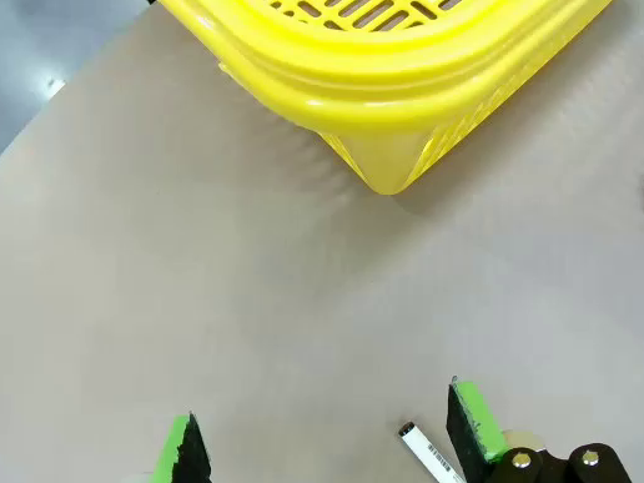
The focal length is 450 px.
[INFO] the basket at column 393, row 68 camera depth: 5.3 in.
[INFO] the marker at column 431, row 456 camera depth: 8.8 in.
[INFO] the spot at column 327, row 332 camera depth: 9.6 in.
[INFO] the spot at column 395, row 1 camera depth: 10.6 in.
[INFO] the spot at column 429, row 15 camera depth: 10.5 in.
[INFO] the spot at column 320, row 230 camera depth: 10.0 in.
